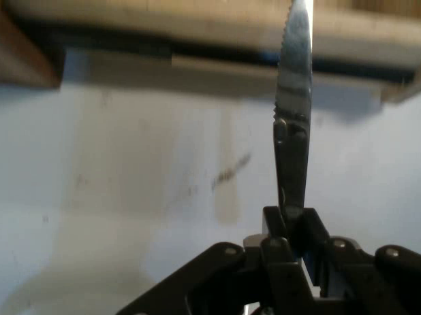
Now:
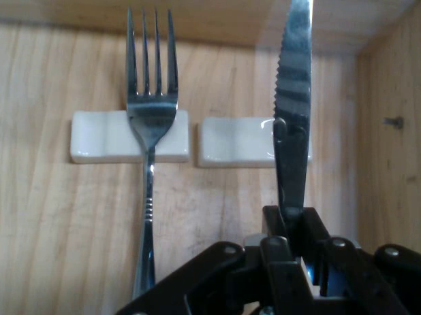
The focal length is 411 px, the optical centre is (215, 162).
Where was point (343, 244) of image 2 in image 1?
on the gripper
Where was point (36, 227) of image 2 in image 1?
out of view
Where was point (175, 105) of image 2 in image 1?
out of view
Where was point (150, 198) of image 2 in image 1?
out of view
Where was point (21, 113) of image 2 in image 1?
out of view
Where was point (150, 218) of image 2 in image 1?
out of view
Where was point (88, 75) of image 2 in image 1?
out of view
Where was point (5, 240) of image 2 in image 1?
out of view
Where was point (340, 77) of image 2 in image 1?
out of view
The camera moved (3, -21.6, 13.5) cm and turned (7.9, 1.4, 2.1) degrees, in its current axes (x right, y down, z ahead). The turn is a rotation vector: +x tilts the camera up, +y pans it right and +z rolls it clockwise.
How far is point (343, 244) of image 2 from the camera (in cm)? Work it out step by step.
Match in image 1: it moves with the camera, so can't triangulate
Depth ≈ 13.5 cm
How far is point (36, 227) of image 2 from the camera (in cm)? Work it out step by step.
Match in image 1: out of view, so can't triangulate
Depth ≈ 26.3 cm
